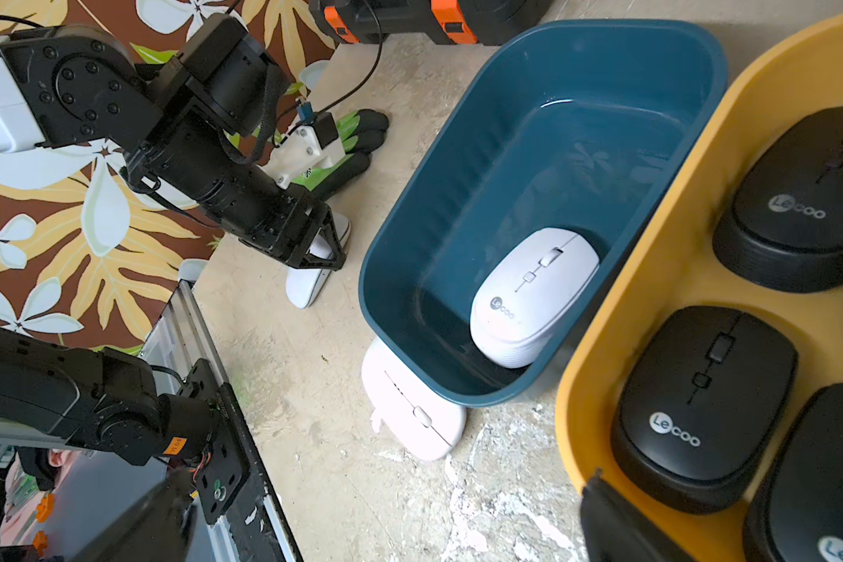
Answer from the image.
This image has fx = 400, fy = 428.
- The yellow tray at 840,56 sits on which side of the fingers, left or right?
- Right.
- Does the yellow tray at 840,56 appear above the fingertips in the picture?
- Yep.
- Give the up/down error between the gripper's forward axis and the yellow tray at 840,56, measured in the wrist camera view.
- Up by 8.9 centimetres.
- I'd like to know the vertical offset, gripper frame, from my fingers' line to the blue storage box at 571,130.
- Up by 4.1 centimetres.
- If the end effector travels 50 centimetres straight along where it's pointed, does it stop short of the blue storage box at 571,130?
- Nope.
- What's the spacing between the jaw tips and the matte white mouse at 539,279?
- 20.5 centimetres.
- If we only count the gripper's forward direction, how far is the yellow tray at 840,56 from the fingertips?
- 15.2 centimetres.
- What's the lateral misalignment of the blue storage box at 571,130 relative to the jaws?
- Right by 15.1 centimetres.
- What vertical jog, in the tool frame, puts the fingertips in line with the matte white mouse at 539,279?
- Down by 3.3 centimetres.
